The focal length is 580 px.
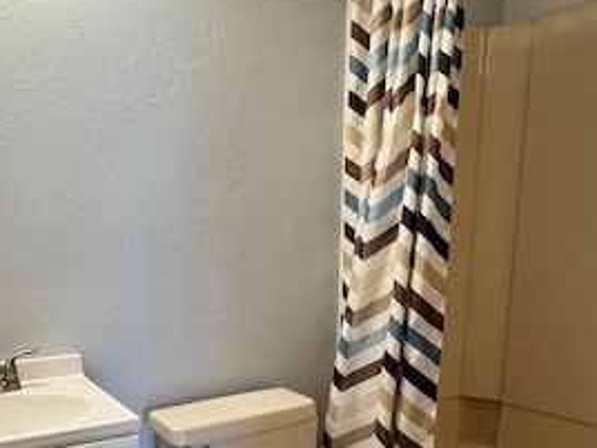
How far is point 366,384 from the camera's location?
169cm

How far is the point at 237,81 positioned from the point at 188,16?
0.66 ft

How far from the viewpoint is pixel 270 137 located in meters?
1.75

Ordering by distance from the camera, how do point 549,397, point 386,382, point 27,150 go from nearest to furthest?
point 27,150
point 386,382
point 549,397

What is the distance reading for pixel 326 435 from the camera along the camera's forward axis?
5.75ft

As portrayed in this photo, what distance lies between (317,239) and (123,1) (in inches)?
32.8

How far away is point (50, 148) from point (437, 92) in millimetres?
965

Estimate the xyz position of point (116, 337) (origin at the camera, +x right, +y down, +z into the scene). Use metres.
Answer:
(-0.48, 0.30, 1.46)

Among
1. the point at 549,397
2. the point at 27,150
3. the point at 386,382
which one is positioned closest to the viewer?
the point at 27,150

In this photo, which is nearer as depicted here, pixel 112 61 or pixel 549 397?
pixel 112 61

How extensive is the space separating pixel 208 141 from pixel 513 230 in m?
1.15

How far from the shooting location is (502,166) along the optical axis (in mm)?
2179

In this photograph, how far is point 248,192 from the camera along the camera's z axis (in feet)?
5.59

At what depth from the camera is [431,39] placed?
64.7 inches

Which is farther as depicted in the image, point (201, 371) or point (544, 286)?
point (544, 286)

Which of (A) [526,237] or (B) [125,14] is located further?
(A) [526,237]

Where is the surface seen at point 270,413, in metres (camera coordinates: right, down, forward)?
(-0.08, 0.52, 1.51)

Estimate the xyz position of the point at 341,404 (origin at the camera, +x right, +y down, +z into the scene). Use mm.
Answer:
(125, 552, 1720)

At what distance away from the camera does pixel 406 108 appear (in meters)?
1.69

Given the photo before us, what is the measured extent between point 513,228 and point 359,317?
2.49 feet

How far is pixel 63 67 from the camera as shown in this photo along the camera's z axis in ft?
4.62

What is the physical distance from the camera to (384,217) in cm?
171

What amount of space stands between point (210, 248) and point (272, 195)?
254 millimetres
